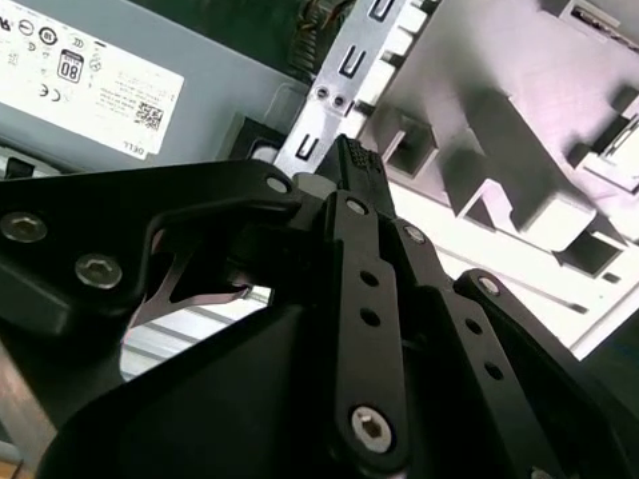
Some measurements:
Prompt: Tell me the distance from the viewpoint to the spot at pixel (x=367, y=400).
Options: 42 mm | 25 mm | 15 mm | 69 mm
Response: 69 mm

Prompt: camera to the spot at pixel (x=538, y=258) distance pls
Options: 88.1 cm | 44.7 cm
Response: 44.7 cm

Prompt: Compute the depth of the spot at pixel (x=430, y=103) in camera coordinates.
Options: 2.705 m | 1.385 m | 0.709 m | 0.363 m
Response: 0.363 m

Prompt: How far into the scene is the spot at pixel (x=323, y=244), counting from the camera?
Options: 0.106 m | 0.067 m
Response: 0.106 m

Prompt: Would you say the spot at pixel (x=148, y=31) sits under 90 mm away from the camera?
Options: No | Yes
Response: No

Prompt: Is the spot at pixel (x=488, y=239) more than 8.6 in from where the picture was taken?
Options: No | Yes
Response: Yes

